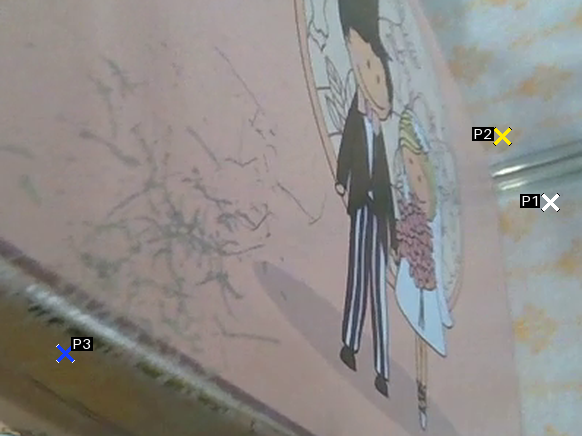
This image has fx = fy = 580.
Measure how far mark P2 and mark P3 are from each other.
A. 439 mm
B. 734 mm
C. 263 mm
B.
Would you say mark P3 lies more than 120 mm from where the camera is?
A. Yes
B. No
B.
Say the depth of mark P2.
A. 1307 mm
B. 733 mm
B.
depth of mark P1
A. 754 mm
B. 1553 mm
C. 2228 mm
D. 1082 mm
A.
